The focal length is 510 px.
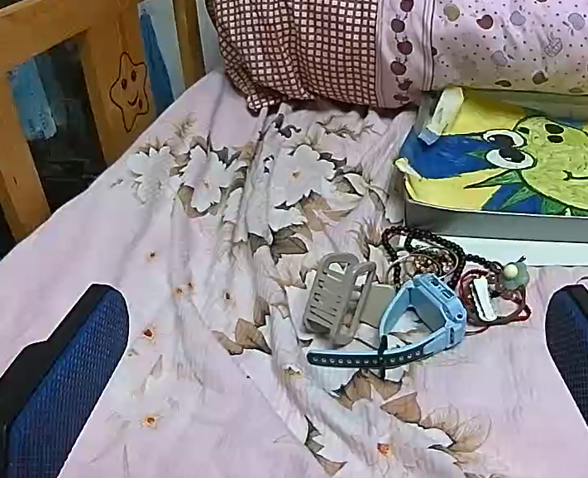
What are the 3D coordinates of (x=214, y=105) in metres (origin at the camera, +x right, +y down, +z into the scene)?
(-0.103, -0.169, 0.630)

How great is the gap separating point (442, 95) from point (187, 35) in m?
0.417

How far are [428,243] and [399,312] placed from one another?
9.5cm

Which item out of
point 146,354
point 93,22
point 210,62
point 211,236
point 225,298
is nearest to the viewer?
point 146,354

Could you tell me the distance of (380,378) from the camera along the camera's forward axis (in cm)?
32.9

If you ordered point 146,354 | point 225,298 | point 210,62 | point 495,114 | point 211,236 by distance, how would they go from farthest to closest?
point 210,62 > point 495,114 > point 211,236 > point 225,298 > point 146,354

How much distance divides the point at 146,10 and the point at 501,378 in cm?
136.7

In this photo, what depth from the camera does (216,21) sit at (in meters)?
0.626

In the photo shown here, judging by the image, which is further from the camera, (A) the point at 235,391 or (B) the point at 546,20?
(B) the point at 546,20

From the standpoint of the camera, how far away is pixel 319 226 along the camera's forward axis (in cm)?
46.4

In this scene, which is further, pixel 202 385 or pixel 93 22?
pixel 93 22

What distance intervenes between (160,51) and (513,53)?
45.19 inches

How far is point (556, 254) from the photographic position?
400mm

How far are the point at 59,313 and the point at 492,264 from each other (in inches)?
13.77

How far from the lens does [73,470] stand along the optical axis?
27.6 cm

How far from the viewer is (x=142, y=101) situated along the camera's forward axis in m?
0.636

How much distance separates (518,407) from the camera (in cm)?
29.0

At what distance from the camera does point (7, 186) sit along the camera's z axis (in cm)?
41.6

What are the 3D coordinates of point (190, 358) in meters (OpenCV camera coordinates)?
(-0.072, 0.084, 0.343)

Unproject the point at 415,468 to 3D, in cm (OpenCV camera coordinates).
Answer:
(6.5, 13.4, 26.4)

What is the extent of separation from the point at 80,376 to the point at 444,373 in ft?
0.910

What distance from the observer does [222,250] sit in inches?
16.78

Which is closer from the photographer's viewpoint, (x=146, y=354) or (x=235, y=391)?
(x=235, y=391)
